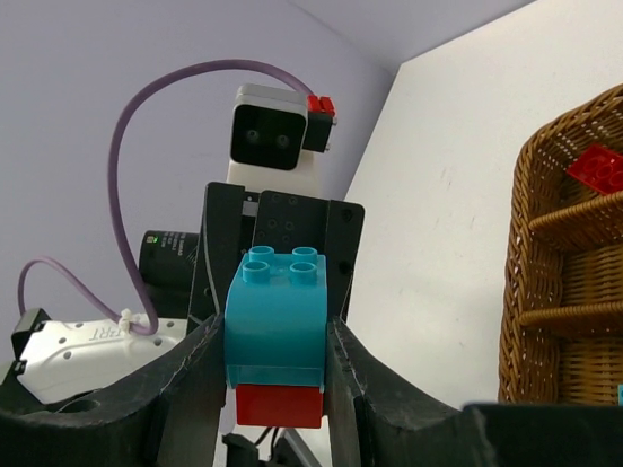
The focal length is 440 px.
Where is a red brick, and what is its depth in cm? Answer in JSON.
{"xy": [605, 169], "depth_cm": 37.1}
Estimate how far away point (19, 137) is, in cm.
70.9
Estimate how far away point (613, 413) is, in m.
0.033
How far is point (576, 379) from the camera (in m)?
0.351
